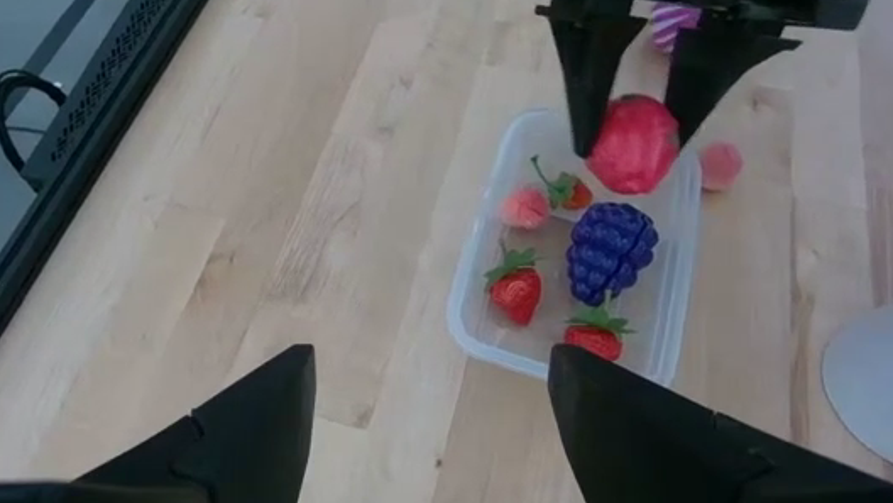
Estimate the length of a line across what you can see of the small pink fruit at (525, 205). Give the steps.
Physical size: about 2.8 cm
Opposite edges: (525, 187), (525, 229)
Size in the image = 229 - 187 = 42 px
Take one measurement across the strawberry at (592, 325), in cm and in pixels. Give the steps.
Physical size: about 2.8 cm
Opposite edges: (573, 318), (621, 336)
Size in the image = sqrt((621 - 573)^2 + (336 - 318)^2) = 51 px
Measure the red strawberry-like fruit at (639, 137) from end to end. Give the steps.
Physical size: about 5.0 cm
Opposite edges: (619, 191), (654, 101)
Size in the image = sqrt((654 - 619)^2 + (191 - 101)^2) = 97 px
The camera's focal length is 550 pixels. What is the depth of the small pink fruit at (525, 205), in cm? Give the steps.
Depth = focal length * physical size / size in the image = 550 * 2.8 / 42 = 36.7 cm
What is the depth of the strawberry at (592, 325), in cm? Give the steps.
Depth = focal length * physical size / size in the image = 550 * 2.8 / 51 = 30.2 cm
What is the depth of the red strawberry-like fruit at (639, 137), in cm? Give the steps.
Depth = focal length * physical size / size in the image = 550 * 5.0 / 97 = 28.4 cm
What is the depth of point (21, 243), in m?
0.375
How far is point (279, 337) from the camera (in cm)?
35.5
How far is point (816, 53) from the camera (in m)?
0.432
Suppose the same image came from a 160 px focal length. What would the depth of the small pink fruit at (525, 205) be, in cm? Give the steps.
Depth = focal length * physical size / size in the image = 160 * 2.8 / 42 = 10.7 cm
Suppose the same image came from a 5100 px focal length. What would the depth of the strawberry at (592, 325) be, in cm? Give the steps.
Depth = focal length * physical size / size in the image = 5100 * 2.8 / 51 = 280.0 cm
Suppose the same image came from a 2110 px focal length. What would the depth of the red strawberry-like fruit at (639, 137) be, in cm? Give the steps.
Depth = focal length * physical size / size in the image = 2110 * 5.0 / 97 = 108.8 cm
